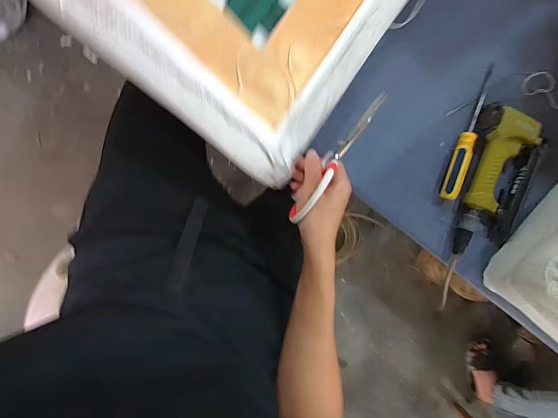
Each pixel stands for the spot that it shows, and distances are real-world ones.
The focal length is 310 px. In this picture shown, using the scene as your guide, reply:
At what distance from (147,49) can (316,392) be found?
1.443ft

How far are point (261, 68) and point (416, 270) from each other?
1140 mm

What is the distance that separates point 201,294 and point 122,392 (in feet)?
0.403

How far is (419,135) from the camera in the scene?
1.738ft

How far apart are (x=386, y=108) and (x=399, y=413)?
1.487 meters

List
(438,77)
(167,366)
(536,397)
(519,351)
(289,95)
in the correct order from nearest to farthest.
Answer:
(167,366) < (289,95) < (438,77) < (536,397) < (519,351)

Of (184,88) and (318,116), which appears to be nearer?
(184,88)

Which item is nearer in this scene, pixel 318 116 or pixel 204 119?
pixel 204 119

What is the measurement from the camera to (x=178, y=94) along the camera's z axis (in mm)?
365

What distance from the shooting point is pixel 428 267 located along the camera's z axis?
1.237 metres

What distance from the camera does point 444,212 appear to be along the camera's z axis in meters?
0.537

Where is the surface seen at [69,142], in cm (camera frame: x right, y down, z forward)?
(-81.5, -25.9, 120.3)

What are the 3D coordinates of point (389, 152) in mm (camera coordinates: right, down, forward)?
(190, -97, 530)

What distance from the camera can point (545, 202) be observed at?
55.1 cm

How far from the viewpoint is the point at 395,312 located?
1.361 metres

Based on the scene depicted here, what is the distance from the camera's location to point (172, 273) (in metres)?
0.388

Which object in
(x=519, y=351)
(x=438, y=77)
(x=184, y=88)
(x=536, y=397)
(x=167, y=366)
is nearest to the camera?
(x=167, y=366)

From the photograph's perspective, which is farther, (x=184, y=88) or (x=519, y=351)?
(x=519, y=351)

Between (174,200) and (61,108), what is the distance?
1022 mm

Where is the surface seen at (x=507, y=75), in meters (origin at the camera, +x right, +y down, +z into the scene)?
(0.406, -0.237, 0.548)

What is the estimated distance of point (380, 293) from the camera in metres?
1.369

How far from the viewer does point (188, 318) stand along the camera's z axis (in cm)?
34.8

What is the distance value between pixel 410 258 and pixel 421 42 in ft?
3.089
